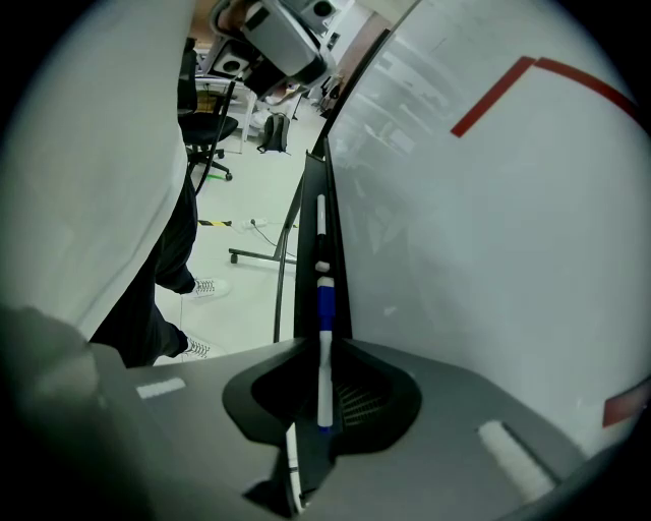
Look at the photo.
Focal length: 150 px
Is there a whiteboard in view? Yes, a whiteboard is in view on the right side.
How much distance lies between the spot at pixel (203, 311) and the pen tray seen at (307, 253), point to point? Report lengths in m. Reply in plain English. Around 0.938 m, point to point.
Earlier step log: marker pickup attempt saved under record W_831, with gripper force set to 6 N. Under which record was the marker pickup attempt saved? It was saved under record W_831.
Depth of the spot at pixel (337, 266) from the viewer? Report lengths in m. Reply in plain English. 0.150 m, roughly.
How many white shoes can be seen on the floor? Two white shoes can be seen.
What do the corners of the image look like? The corners are dark, as if seen through a round wide-angle lens.
